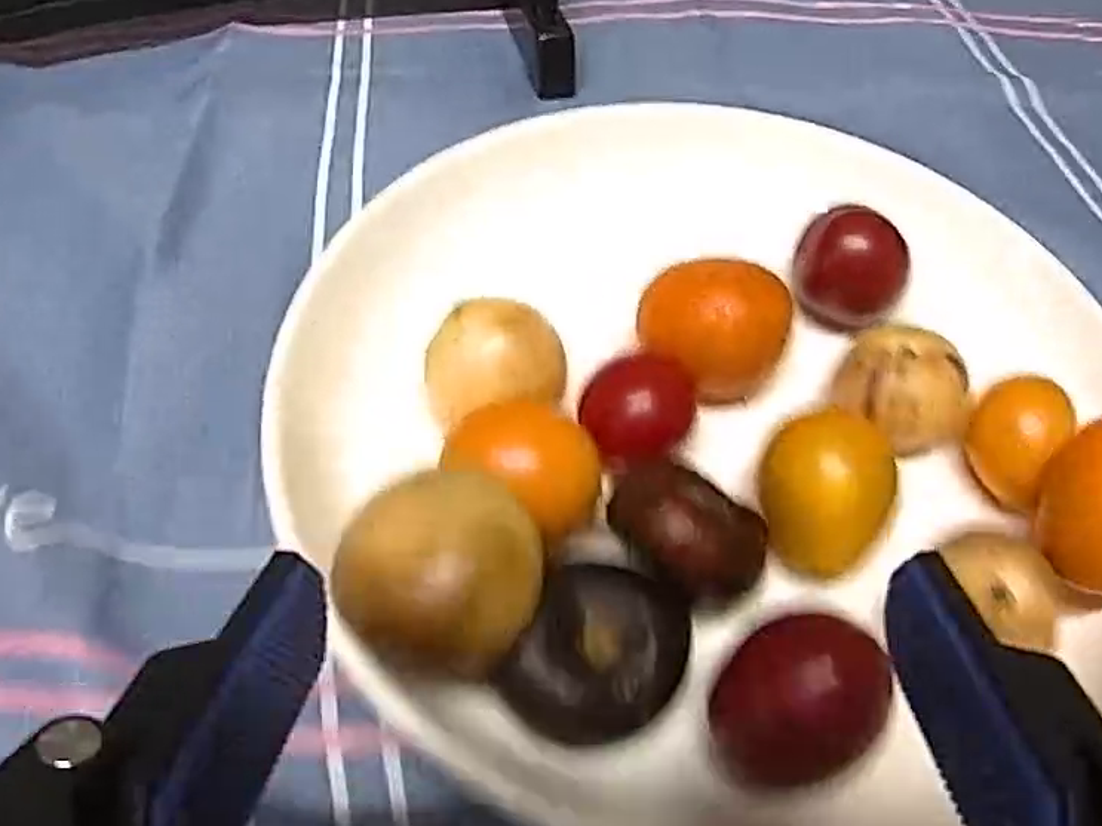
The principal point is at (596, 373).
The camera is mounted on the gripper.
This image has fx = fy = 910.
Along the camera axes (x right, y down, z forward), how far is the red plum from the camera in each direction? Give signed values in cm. [3.9, 7.4, 16.6]
